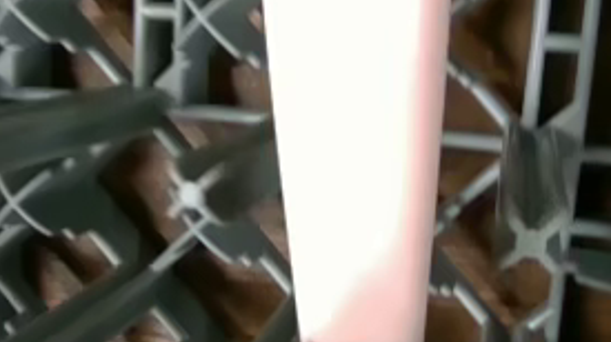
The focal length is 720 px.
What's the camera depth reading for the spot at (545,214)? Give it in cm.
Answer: 10.5 cm
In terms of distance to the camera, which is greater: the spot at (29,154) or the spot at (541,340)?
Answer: The spot at (541,340)
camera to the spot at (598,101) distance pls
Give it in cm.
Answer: 17.7 cm
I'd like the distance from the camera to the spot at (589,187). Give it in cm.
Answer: 17.8 cm
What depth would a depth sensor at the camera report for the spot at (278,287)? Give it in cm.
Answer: 21.7 cm
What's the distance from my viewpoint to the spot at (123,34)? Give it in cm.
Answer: 21.3 cm
